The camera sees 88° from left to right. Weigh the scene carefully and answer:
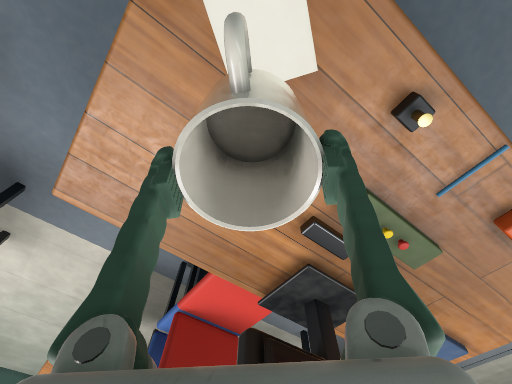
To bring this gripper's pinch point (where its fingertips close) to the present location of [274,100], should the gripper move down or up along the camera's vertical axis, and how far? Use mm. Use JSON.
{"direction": "up", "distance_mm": 27}

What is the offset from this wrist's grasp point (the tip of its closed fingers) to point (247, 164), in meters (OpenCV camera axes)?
(-0.004, -0.006, 0.074)

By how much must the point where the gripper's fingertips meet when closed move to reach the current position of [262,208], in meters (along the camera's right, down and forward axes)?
(0.009, 0.032, 0.020)

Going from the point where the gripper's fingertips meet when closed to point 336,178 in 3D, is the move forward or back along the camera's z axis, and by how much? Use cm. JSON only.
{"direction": "back", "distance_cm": 3.8}

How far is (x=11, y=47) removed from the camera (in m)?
1.183

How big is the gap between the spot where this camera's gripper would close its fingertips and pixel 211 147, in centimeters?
6.9

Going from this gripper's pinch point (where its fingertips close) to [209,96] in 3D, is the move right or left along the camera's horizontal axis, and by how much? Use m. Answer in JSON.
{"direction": "left", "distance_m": 0.025}

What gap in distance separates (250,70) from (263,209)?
101 mm

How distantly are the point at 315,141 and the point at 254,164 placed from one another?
0.364 feet

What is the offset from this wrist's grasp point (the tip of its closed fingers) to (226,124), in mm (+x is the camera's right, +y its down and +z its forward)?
(-22, -39, 56)

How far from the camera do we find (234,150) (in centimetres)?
24.6

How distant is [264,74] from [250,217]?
0.104 metres

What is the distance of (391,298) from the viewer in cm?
7.5

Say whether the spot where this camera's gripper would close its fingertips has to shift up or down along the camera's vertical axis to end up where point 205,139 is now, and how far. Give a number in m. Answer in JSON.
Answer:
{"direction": "up", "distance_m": 0.024}

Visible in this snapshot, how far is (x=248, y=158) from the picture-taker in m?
0.251

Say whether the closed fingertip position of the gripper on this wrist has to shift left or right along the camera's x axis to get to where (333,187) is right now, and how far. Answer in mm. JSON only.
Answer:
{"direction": "right", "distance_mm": 45}

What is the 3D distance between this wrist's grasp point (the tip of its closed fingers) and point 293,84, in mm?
445

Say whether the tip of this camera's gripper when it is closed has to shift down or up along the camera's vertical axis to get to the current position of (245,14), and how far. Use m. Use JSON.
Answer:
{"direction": "up", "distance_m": 0.309}

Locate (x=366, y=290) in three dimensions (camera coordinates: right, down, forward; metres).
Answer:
(0.034, 0.030, 0.081)

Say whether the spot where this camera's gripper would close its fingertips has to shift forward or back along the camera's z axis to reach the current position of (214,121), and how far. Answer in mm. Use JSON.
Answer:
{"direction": "forward", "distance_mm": 55}
